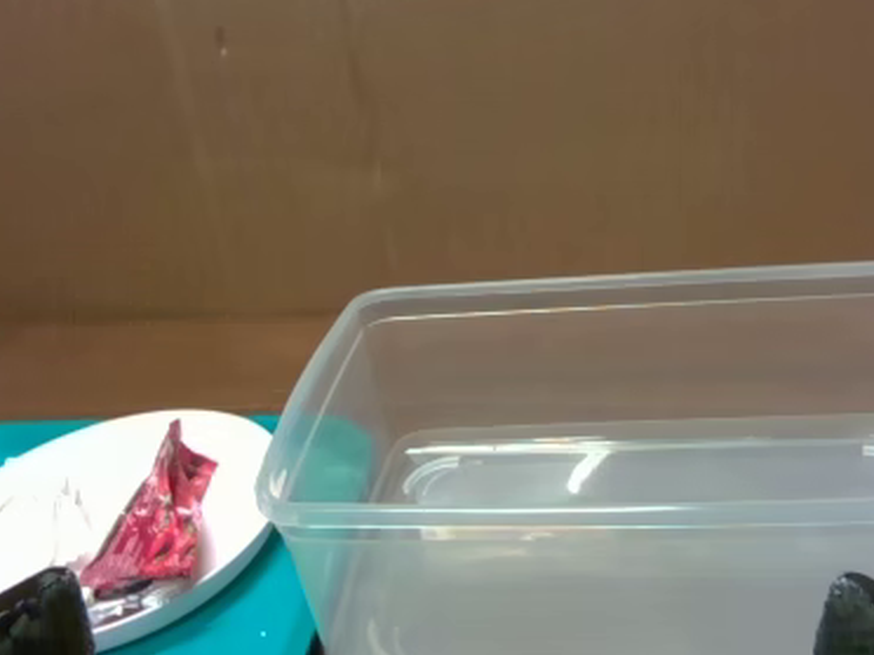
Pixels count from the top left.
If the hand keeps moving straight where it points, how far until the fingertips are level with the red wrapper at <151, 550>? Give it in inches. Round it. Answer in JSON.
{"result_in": 8}
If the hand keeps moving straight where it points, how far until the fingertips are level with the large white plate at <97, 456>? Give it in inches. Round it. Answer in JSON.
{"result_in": 12}
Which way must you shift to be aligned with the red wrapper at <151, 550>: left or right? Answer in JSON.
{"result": "left"}
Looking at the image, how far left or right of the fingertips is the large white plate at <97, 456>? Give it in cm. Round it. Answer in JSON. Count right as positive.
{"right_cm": -21}
